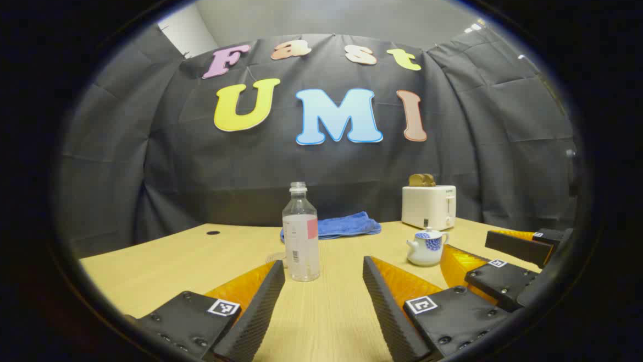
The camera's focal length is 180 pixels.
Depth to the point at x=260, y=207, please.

Looks like 679 mm.

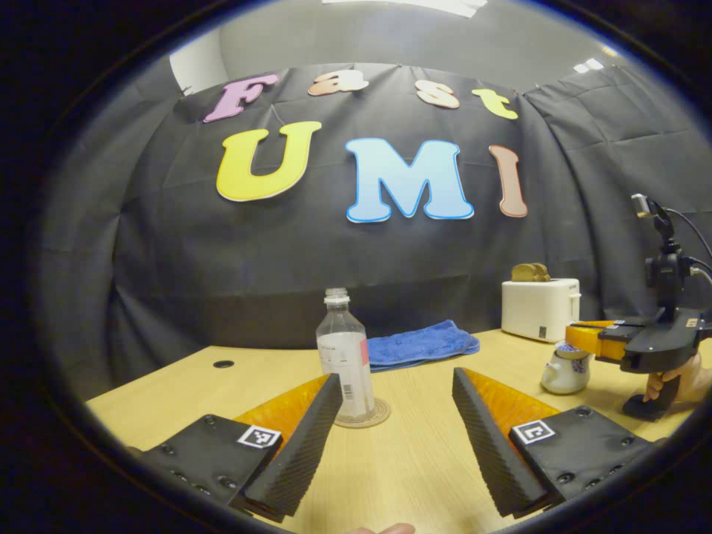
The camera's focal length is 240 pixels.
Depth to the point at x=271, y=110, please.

Looks like 591 mm.

